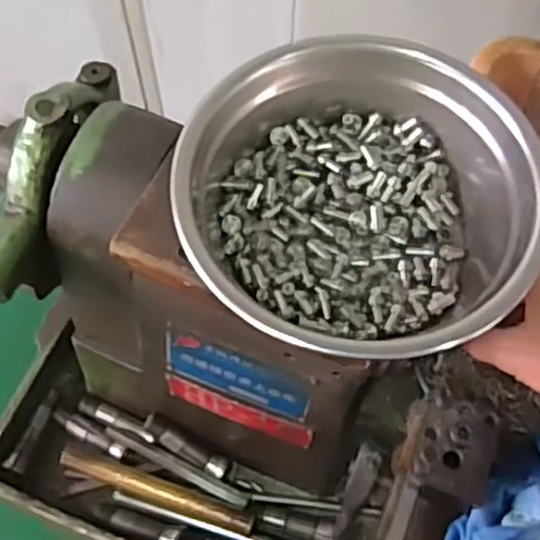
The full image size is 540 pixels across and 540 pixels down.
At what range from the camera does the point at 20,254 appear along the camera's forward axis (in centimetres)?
43.5

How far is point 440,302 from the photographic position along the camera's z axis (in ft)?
1.189

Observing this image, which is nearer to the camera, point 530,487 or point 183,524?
point 530,487

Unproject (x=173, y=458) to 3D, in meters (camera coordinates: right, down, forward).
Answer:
(-0.079, 0.154, 0.603)

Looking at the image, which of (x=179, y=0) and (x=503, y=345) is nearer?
(x=503, y=345)

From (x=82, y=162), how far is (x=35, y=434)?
29.5cm

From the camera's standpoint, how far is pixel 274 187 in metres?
0.386

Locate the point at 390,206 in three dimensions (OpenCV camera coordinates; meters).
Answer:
(0.063, -0.033, 0.390)

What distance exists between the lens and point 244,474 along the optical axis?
0.628 meters

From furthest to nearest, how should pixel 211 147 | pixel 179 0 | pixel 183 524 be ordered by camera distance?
1. pixel 179 0
2. pixel 183 524
3. pixel 211 147

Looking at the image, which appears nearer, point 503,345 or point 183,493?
point 503,345

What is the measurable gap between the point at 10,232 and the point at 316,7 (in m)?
0.524

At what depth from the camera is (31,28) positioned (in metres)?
1.573

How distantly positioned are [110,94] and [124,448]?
11.45 inches

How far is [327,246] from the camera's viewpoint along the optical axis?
37.5cm

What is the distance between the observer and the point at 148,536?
1.903 ft

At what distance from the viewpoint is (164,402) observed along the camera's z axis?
0.598 meters

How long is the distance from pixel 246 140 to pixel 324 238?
0.238 ft

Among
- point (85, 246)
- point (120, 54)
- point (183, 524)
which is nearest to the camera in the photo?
point (85, 246)

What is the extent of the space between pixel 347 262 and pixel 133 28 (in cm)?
72.5

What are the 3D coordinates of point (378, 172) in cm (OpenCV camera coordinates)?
(5.6, -5.1, 38.7)

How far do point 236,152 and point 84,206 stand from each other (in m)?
0.096

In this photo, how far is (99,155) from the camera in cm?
42.7
